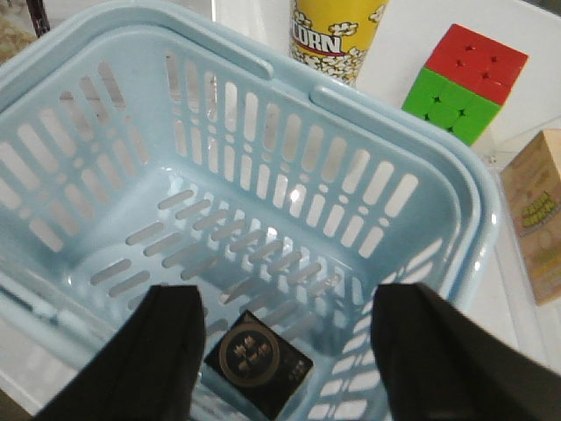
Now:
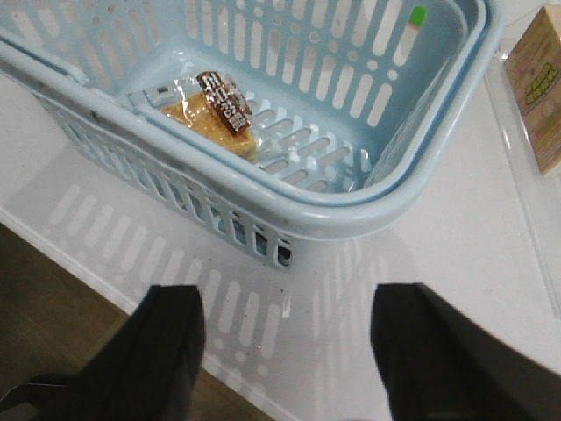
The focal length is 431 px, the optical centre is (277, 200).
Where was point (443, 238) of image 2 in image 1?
hidden
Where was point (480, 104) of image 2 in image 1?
hidden
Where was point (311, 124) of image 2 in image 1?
[302, 248]
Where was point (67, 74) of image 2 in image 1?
[34, 308]
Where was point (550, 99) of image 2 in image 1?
[547, 231]
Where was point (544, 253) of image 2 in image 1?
hidden
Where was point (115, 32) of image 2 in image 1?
[100, 166]
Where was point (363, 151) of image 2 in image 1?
[354, 279]
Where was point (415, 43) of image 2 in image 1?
[406, 203]
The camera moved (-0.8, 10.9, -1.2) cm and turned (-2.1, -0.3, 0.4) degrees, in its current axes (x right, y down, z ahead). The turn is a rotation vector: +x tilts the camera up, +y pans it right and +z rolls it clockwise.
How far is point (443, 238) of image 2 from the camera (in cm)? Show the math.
In image 1: hidden, so can't triangulate
Depth ≈ 39.7 cm
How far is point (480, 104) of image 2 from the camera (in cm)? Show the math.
In image 1: hidden, so can't triangulate
Depth ≈ 47.8 cm
